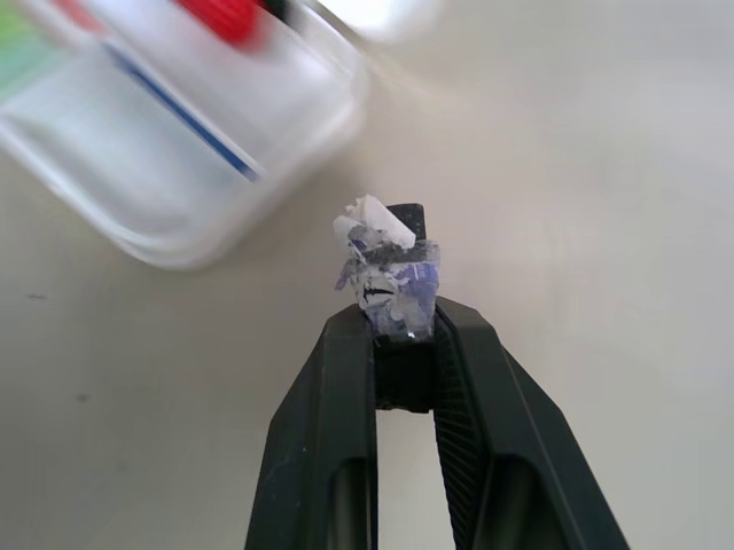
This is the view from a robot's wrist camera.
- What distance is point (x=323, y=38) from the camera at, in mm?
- roughly 153 mm
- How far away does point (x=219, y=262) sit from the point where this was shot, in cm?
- roughly 12.9 cm
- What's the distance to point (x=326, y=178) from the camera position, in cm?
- roughly 14.2 cm
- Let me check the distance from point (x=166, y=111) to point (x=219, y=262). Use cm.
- roughly 5.6 cm
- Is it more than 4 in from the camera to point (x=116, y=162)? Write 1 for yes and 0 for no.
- 1
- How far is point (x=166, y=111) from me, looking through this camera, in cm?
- roughly 14.4 cm
